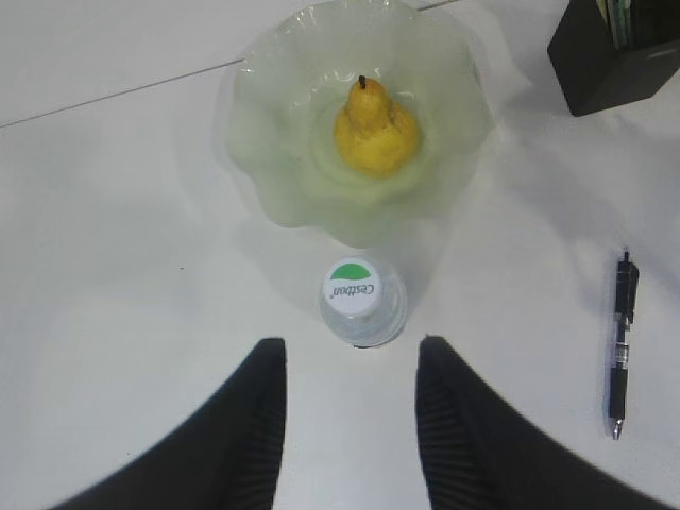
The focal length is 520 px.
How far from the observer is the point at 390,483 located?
0.42 meters

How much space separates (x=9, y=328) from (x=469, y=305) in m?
0.42

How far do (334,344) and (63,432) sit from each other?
249 millimetres

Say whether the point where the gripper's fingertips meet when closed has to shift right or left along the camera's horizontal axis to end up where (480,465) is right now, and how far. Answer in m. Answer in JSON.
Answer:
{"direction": "right", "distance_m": 0.017}

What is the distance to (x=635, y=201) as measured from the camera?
447mm

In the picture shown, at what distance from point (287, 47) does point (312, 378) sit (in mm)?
290

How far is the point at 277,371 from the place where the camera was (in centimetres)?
10.4

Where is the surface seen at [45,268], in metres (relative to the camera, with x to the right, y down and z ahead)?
(-0.277, 0.029, 0.495)

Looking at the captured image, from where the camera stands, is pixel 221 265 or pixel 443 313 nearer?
pixel 443 313

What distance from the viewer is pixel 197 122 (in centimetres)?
51.0

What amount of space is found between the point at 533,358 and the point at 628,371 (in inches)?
2.82

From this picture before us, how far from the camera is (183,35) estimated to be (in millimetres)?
534

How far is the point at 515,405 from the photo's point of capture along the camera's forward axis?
42.2 centimetres

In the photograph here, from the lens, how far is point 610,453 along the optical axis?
0.41 meters

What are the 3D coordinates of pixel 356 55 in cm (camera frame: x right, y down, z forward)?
(1.5, -16.8, 48.3)

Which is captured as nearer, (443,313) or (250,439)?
(250,439)

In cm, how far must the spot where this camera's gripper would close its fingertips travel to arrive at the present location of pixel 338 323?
18.7

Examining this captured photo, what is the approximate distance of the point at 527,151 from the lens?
18.40 inches

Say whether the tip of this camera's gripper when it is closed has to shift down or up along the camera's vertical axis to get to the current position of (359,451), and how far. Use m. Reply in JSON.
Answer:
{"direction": "down", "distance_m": 0.141}

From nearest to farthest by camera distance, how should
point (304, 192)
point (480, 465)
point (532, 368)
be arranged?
point (480, 465)
point (532, 368)
point (304, 192)

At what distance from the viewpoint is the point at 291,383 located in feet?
1.46

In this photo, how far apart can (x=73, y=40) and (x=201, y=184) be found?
0.22 meters

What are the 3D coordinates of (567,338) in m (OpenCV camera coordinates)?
(0.185, 0.082, 0.428)

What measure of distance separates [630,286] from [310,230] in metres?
0.27

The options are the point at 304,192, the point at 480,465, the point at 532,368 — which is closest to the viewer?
the point at 480,465

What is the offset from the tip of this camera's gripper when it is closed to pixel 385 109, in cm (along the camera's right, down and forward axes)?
(3.2, -13.1, 28.7)

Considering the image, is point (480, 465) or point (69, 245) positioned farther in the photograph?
point (69, 245)
